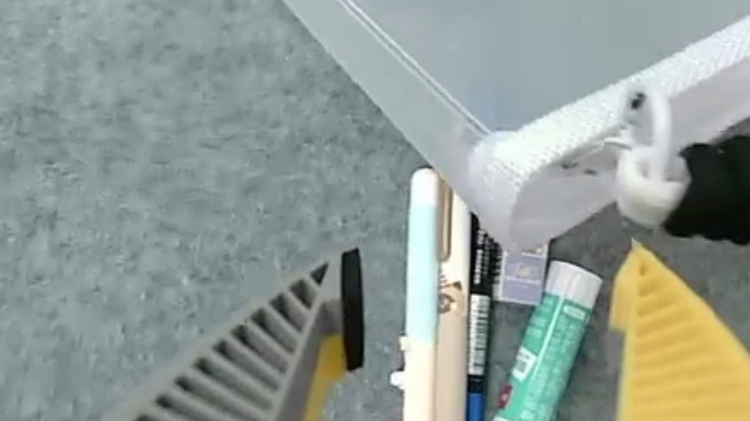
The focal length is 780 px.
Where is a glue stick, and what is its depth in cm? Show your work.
Location: (541, 385)
Edge pixels: (512, 369), (566, 387)
Size in pixels = √((566 - 512)² + (387 - 369)²) = 57 px
Physical size ≈ 1.9 cm
Depth = focal length × physical size / size in pixels = 780 × 1.9 / 57 = 26.0 cm
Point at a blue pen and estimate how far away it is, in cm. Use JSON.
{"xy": [479, 341], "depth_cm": 27.9}
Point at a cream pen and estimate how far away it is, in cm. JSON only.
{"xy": [424, 368], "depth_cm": 27.2}
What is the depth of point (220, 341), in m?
0.101
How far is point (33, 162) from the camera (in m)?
0.279
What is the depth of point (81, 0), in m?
0.293
